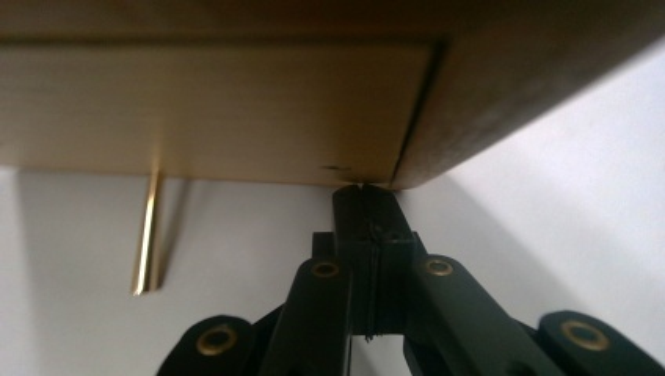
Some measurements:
> What distance separates the thin brass pin seen at 148,235 from the camera?
The depth is 12.7 cm.
> What distance separates the surface at 654,268 from the camera?
The depth is 10.5 cm.
> What distance separates the surface at 417,159 from the camera?
The depth is 7.3 cm.
> What distance separates the surface at 50,65 from the camera?
The depth is 4.6 cm.
> What distance separates the surface at 452,61 from the camera?
The depth is 3.9 cm.
